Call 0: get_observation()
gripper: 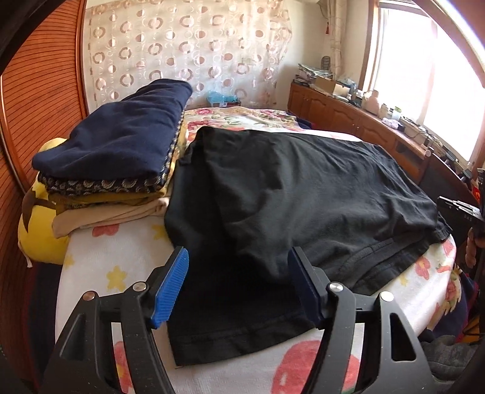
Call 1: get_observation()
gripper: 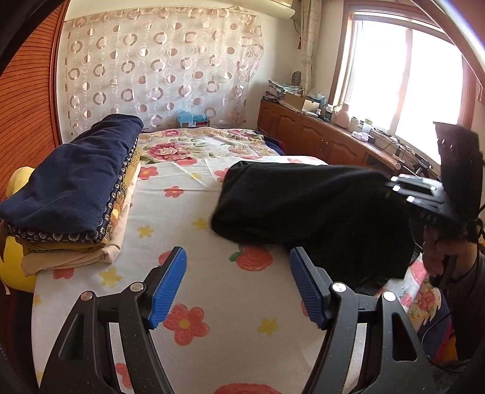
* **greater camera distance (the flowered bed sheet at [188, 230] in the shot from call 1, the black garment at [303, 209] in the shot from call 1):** The flowered bed sheet
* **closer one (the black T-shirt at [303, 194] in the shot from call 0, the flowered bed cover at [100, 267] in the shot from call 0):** The flowered bed cover
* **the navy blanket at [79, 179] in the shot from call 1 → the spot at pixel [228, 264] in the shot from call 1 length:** 20.6 centimetres
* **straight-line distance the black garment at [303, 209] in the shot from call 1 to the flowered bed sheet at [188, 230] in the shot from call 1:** 14.9 centimetres
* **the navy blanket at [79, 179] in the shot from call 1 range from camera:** 15.7 centimetres
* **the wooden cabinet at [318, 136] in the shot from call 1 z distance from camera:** 146.0 centimetres
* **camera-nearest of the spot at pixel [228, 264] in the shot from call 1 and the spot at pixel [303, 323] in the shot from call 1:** The spot at pixel [303, 323] in the shot from call 1
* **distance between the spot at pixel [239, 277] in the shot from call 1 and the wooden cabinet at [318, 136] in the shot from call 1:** 159.5 centimetres
